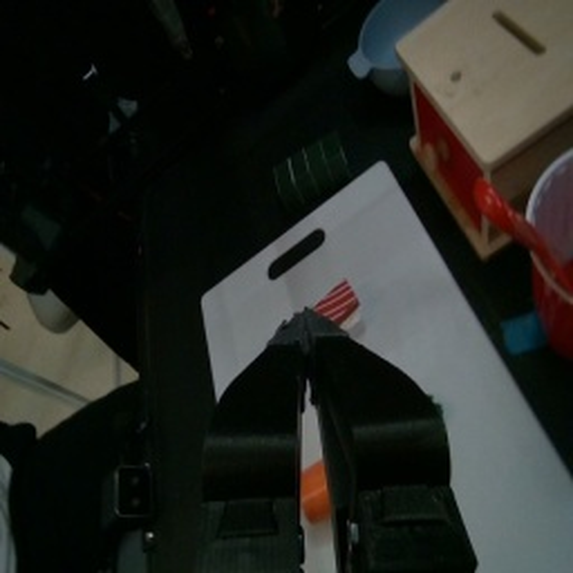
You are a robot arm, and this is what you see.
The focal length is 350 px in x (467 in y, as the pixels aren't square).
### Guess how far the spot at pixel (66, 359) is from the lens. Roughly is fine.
roughly 67 inches

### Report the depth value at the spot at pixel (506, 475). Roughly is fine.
roughly 11 inches

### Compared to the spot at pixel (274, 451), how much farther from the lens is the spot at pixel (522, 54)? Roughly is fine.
roughly 9 inches

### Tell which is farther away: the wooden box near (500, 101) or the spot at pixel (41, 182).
the spot at pixel (41, 182)

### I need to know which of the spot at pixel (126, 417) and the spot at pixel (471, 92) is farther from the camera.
the spot at pixel (126, 417)

